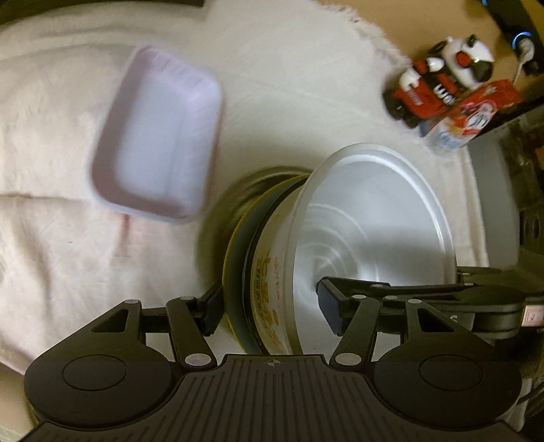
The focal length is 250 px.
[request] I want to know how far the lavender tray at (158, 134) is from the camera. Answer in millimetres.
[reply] The lavender tray at (158, 134) is at a depth of 233 millimetres.
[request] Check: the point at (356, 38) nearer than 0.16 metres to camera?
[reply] no
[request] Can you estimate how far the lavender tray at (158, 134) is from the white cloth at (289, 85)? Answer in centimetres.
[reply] The segment joining the white cloth at (289, 85) and the lavender tray at (158, 134) has a length of 19.6 centimetres.
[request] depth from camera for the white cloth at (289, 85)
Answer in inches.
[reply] The white cloth at (289, 85) has a depth from the camera of 12.7 inches.
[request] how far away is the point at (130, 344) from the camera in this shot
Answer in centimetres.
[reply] The camera is separated from the point at (130, 344) by 6.0 centimetres.
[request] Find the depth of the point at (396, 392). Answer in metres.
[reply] The point at (396, 392) is at a depth of 0.043 metres.
